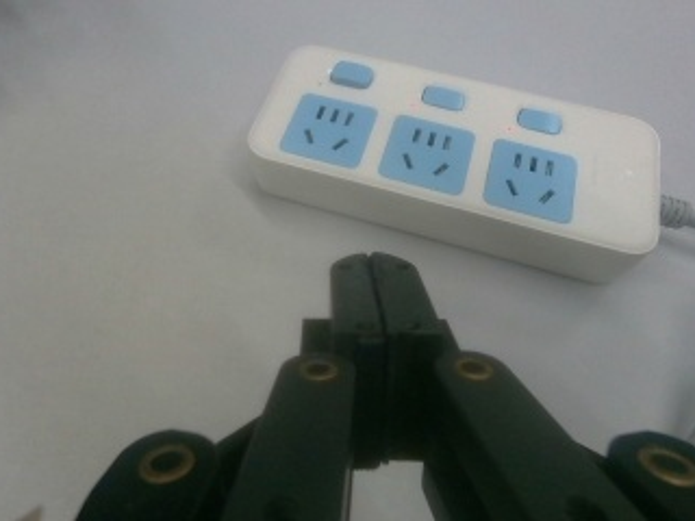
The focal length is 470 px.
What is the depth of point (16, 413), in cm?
17.5
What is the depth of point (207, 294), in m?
0.197
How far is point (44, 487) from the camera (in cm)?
16.4
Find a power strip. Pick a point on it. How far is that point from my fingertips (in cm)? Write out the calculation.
Where the fingertips would meet: at (364, 287), depth ≈ 11.2 cm
Power strip: at (455, 157), depth ≈ 19.2 cm
Forward = object depth − fingertip depth = 19.2 − 11.2 = 8.0 cm
Right of the fingertips ≈ 4.3 cm
Down from the fingertips ≈ -4.8 cm
Distance = √(forward² + right² + down²) = √(8.0² + 4.3² + (-4.8)²) = 10.3 cm
